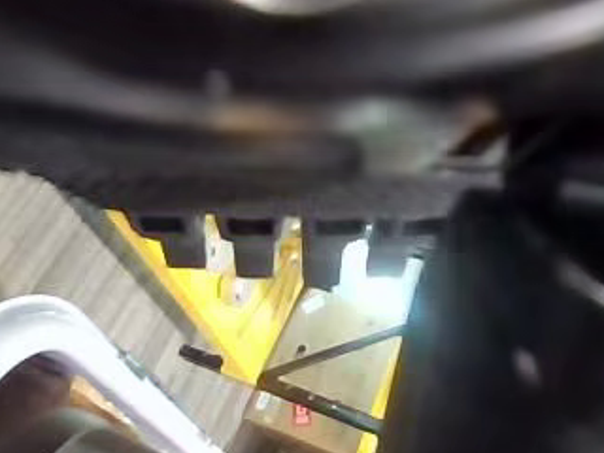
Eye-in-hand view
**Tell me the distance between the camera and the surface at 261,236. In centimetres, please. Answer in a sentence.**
From the viewpoint of this photo, the surface at 261,236 is 10.7 centimeters away.

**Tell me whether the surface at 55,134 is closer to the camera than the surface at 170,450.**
yes

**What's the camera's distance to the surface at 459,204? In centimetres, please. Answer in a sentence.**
The scene depth at the surface at 459,204 is 5.9 centimeters.

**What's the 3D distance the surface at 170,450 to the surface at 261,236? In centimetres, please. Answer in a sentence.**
The surface at 261,236 lies at a distance from the surface at 170,450 of about 37.0 centimeters.

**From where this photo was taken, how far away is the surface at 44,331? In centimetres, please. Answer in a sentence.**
The z-distance from the camera to the surface at 44,331 is 30.4 centimeters.

